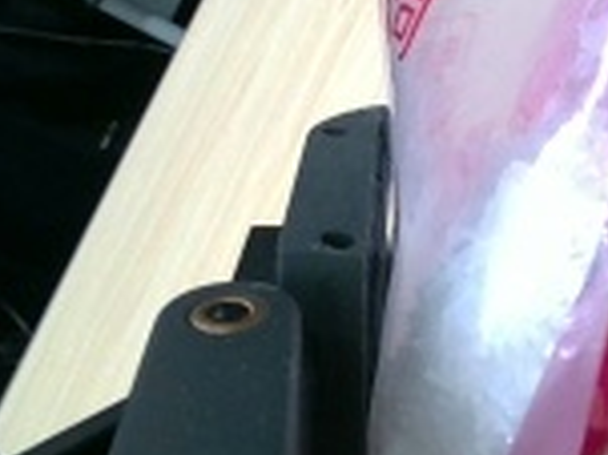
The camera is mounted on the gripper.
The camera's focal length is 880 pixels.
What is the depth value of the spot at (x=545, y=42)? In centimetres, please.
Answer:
6.8
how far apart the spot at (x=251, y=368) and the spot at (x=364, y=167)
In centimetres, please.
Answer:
3.7
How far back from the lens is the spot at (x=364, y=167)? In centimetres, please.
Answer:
10.1
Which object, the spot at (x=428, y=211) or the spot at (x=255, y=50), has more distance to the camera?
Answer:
spot at (x=255, y=50)
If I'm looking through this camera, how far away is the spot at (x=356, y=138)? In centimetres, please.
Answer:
10.9
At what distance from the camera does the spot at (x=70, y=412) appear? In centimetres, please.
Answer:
45.9
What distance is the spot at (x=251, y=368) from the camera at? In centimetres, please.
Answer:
7.1
